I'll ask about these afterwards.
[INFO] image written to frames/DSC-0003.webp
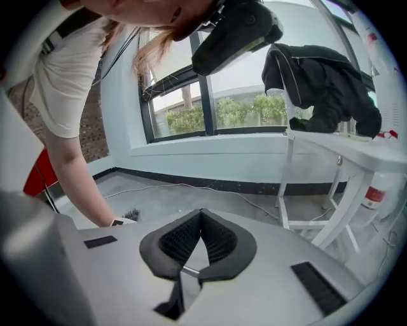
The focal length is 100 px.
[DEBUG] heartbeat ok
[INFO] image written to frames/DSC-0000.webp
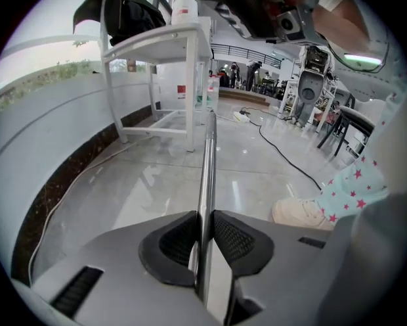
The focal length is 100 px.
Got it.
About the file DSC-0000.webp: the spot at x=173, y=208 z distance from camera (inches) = 9
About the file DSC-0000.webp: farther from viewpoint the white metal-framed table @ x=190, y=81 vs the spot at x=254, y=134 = spot at x=254, y=134
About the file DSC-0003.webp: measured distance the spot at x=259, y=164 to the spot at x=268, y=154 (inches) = 3
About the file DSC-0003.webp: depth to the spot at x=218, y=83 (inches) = 29
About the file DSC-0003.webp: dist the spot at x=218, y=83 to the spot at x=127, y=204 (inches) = 51
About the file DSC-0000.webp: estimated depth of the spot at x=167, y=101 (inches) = 27
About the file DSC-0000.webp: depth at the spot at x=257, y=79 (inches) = 103
